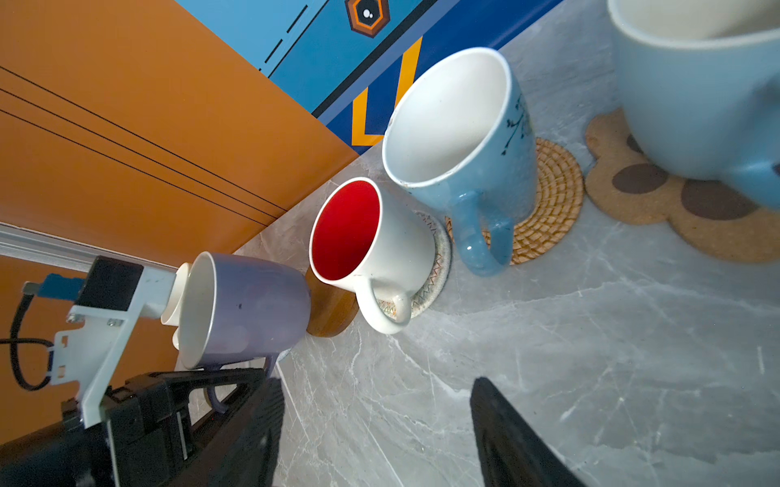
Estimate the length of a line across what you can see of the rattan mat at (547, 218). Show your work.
True span: about 8.1 cm
Edges: (538, 256), (565, 149)
Apparent span = sqrt((565 - 538)^2 + (256 - 149)^2) = 110 px
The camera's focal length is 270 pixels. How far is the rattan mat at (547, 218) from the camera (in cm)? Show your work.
Depth = focal length * true span / apparent span = 270 * 8.1 / 110 = 19.9 cm
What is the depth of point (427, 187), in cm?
14.6
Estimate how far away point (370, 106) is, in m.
0.373
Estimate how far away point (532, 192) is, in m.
0.183
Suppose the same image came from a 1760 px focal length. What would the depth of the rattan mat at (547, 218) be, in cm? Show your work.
Depth = focal length * true span / apparent span = 1760 * 8.1 / 110 = 129.6 cm
